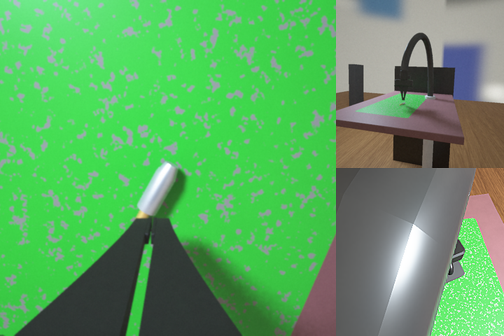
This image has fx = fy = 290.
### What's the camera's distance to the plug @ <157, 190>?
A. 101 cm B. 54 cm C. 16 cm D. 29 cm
C.

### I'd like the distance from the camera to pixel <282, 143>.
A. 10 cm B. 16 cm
B.

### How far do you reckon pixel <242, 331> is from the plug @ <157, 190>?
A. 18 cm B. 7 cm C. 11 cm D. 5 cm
C.

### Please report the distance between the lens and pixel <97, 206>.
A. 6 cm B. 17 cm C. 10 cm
B.

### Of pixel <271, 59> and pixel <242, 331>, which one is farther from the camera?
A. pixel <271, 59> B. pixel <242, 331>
B.

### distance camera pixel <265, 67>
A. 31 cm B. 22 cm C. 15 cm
C.

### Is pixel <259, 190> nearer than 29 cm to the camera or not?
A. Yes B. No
A.

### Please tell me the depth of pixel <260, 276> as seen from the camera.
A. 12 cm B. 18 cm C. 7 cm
B.

